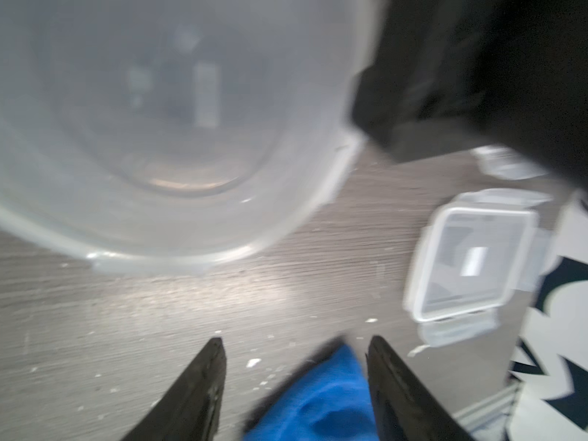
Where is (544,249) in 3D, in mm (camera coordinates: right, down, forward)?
(407, 44, 409)

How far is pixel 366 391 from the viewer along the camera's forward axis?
27.8 cm

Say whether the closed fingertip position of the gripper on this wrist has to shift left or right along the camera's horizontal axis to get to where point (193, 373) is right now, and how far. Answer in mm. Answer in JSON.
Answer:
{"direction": "left", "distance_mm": 29}

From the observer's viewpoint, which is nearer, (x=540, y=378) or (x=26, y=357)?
(x=26, y=357)

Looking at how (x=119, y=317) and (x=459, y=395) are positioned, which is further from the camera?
(x=459, y=395)

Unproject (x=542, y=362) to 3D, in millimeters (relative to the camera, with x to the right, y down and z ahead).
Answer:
(474, 254, 487)

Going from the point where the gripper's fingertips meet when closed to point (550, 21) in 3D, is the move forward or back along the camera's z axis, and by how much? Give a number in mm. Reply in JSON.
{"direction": "back", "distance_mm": 40}

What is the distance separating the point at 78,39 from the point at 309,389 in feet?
1.001

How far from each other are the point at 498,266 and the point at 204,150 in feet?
1.395

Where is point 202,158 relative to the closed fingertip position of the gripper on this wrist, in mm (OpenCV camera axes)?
(-63, -88, 73)

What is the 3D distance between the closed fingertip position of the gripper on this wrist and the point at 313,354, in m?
0.187

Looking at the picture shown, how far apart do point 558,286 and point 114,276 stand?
2.210ft

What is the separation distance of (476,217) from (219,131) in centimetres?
31.9

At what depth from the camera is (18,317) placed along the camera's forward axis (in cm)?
15.0

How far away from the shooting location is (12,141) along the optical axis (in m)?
0.129

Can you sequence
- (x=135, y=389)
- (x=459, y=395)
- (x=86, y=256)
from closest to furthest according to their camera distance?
1. (x=86, y=256)
2. (x=135, y=389)
3. (x=459, y=395)

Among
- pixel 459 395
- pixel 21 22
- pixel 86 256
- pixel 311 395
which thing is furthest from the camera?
pixel 459 395

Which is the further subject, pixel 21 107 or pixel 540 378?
pixel 540 378

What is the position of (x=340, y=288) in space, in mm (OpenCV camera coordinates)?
(47, 64, 254)

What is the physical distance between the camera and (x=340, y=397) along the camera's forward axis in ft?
0.881

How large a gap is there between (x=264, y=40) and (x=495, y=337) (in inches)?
21.35

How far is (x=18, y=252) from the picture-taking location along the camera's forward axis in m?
0.142

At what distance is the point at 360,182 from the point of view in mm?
231

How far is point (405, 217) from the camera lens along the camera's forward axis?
0.266 meters

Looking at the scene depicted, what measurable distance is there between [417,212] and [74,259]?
11.82 inches

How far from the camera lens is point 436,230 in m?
0.285

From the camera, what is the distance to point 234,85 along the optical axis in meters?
0.166
